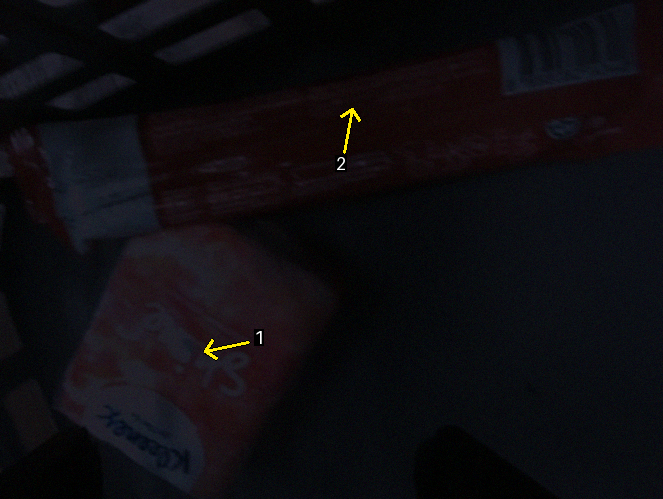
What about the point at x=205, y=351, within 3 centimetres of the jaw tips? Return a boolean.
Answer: false
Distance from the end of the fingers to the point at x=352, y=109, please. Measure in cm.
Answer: ~7.7 centimetres
